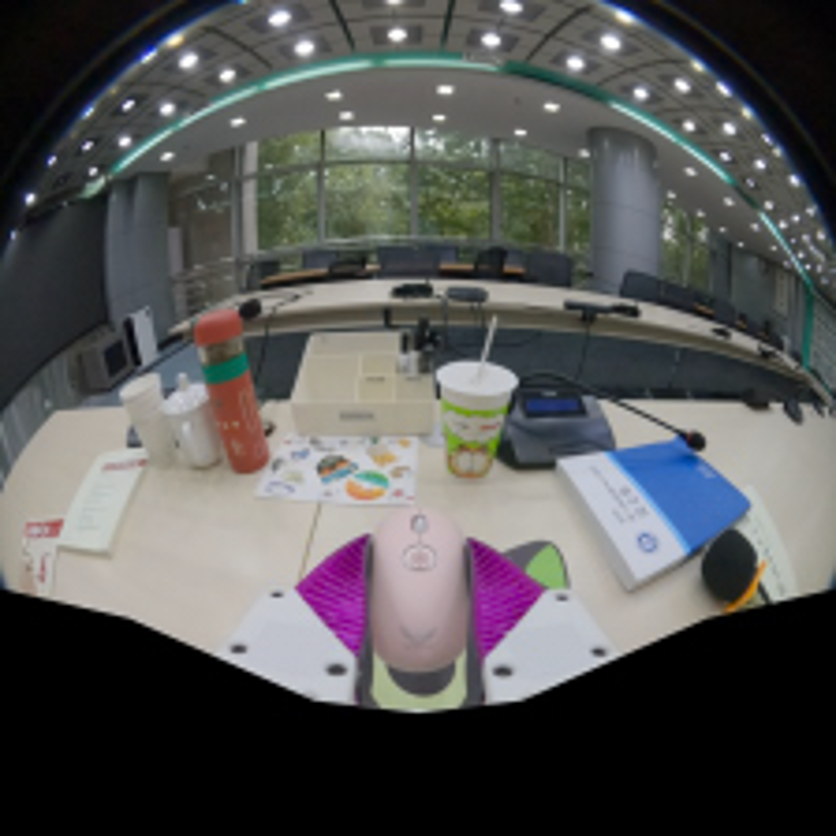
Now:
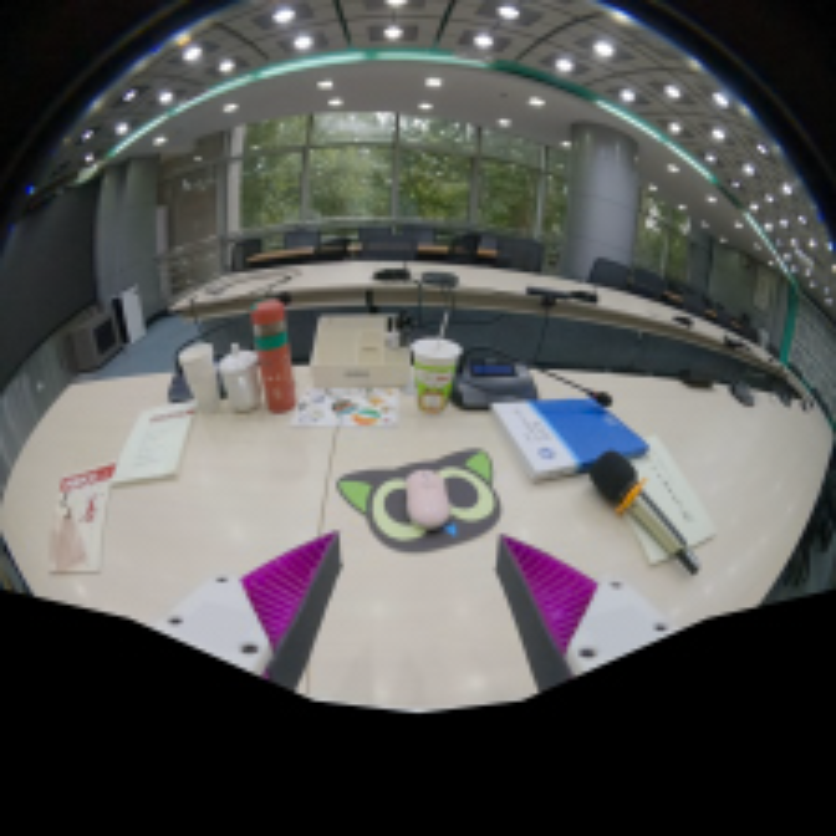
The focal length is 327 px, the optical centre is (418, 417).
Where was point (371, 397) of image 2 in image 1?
[377, 452]
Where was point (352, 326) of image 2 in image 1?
[353, 346]
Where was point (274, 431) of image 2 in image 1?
[232, 502]
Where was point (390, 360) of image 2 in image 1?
[405, 395]
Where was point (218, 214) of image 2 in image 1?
[232, 235]
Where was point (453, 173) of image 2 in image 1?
[472, 192]
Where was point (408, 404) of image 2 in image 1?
[432, 464]
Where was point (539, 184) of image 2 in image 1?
[559, 198]
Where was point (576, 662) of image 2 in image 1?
on the gripper
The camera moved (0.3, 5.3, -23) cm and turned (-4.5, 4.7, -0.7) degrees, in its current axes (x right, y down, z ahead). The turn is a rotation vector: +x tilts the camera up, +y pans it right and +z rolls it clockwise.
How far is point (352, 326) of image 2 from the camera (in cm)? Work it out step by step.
In image 1: (353, 346)
Lens distortion: small
Corrected for the turn = (353, 346) rotated by (4.5, -4.7, 0.7) degrees = (324, 316)
Shift in x = 324 − 352 = -28 px
Pixels from centre = 324 − 418 = -94 px
Depth = (focal length × move right − pixels from centre × move ahead) ÷ shift = (327 × 0.3 − (-94) × (-23)) ÷ (-28) = (98.1 − 2162) ÷ (-28) = -2063.9 ÷ (-28) = 73.7 cm
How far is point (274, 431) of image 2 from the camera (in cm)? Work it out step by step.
In image 1: (232, 502)
Lens distortion: too large to triangulate
Depth by eye ≈ 57.9 cm
